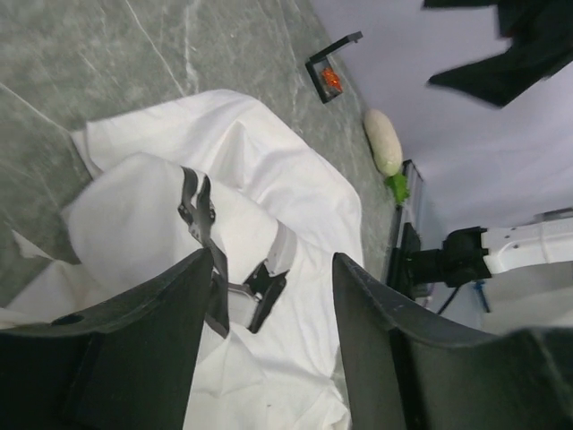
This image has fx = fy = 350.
Question: Check whether the distance from the camera to the white radish at x=384, y=142 exceeds 1000mm. (yes/no)
Answer: no

Question: So how far away from us is the spot at pixel x=227, y=72 in this picture? Measure in millimetres. A rough figure will do. Leave out the unit.
Answer: 413

Question: Need the camera-distance difference: the spot at pixel x=412, y=293 minus the spot at pixel x=288, y=340. Measure in millimetres. A rough figure will do. Leave out the unit.
Answer: 264

Question: Can you measure the spot at pixel x=169, y=90 to the white radish at x=384, y=142? Measure in millimetres. A rough figure will do. Leave out the unit.
Answer: 431

